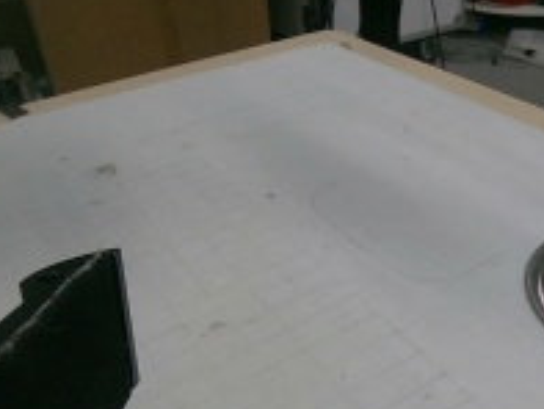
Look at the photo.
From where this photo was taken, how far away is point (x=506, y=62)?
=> roughly 2667 mm
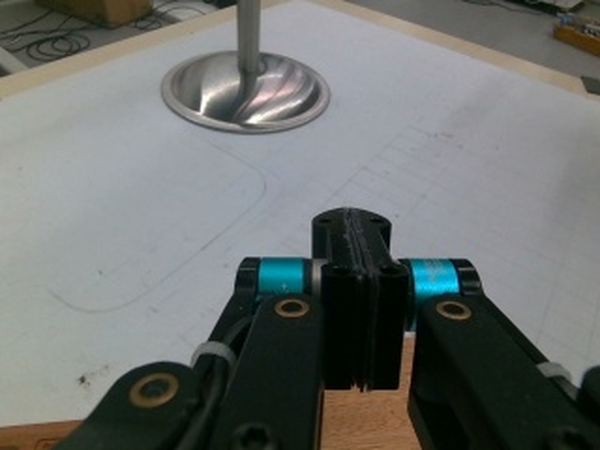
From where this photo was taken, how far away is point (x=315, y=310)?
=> roughly 64 mm
